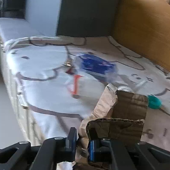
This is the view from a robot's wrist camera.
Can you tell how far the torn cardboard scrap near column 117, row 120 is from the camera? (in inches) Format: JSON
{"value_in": 5.4}
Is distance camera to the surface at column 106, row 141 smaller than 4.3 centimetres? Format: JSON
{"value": false}
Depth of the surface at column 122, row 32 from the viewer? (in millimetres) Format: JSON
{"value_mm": 857}
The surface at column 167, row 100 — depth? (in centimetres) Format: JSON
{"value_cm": 49.2}
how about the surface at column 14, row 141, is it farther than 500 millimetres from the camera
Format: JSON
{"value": true}
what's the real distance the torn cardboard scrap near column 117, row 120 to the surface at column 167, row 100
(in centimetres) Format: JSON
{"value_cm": 43.5}
